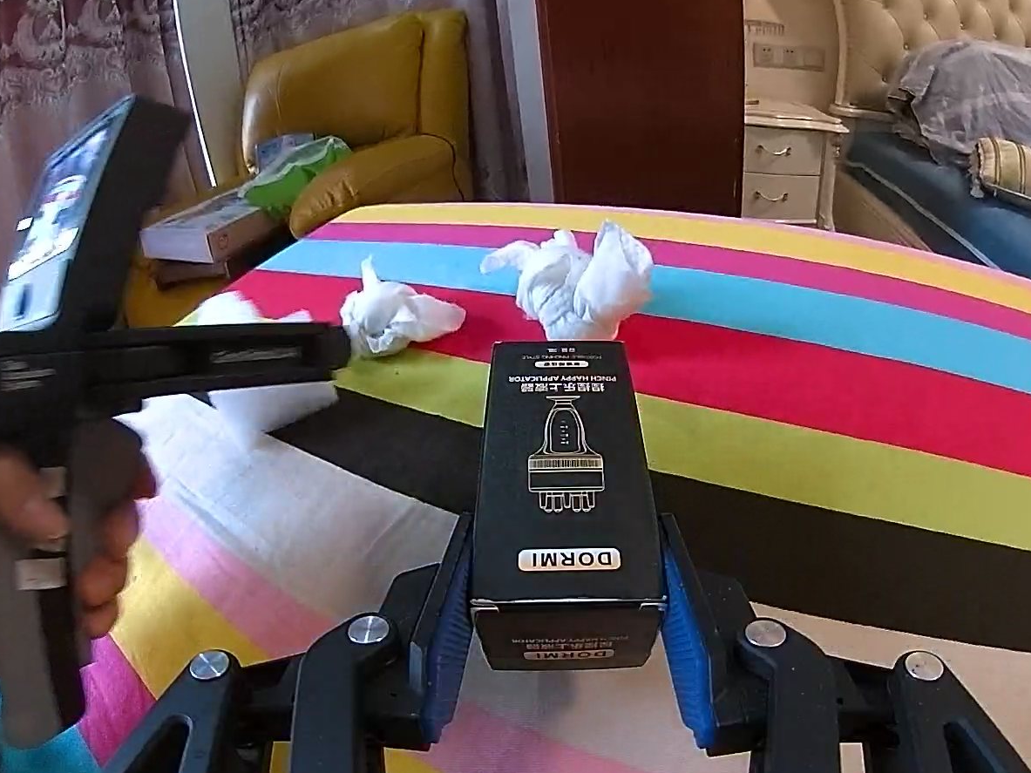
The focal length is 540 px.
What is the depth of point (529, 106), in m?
1.437
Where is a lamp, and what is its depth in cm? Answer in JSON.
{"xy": [761, 21], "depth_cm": 129.1}
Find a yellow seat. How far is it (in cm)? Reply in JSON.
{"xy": [383, 84], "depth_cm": 135.2}
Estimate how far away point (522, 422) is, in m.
0.124
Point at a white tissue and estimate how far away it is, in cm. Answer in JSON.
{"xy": [577, 293], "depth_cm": 23.7}
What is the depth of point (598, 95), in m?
0.638
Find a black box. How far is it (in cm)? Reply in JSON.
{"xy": [567, 552], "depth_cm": 10.0}
